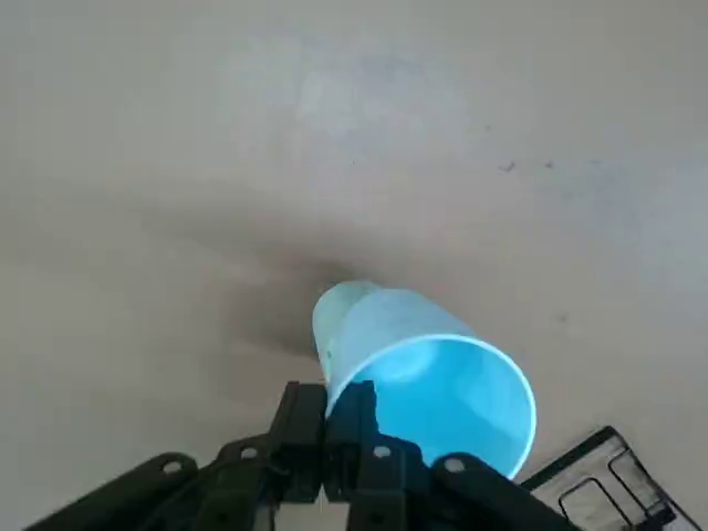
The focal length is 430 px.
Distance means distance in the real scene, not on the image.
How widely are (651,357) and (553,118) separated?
24.4 cm

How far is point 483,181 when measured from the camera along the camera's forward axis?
13.77 inches

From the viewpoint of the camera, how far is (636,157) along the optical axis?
1.162ft

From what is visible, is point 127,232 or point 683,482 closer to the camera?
point 127,232

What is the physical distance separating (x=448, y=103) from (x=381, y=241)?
0.12 metres

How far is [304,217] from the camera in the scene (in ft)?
1.14

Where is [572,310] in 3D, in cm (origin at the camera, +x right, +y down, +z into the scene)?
(19.3, 3.6, 38.3)

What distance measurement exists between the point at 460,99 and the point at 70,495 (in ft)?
1.61

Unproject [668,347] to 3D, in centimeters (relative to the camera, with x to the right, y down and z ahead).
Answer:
(29.3, 7.3, 39.9)

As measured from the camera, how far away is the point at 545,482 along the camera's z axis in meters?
0.42

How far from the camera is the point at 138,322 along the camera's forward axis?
1.171 ft

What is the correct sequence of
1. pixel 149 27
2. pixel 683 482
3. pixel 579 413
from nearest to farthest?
pixel 149 27
pixel 579 413
pixel 683 482

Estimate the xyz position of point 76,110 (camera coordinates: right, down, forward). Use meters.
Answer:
(-0.209, -0.119, 0.315)

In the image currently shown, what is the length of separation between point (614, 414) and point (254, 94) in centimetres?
43.6

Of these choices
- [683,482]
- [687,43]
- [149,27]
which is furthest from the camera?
[683,482]

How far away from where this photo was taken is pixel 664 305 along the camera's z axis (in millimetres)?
389

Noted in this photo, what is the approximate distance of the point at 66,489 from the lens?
1.282ft

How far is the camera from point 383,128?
13.15 inches

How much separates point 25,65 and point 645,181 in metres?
0.49

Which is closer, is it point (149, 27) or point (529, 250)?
point (149, 27)

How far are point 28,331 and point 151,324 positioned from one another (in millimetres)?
100

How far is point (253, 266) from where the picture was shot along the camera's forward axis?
0.35 meters
